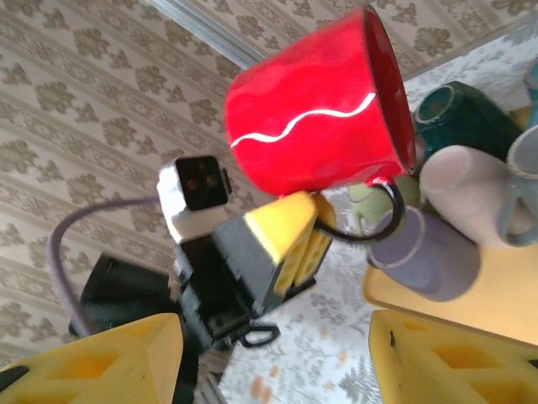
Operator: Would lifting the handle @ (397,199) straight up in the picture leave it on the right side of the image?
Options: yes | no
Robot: yes
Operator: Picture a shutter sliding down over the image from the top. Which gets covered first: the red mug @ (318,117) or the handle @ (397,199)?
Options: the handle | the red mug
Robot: the red mug
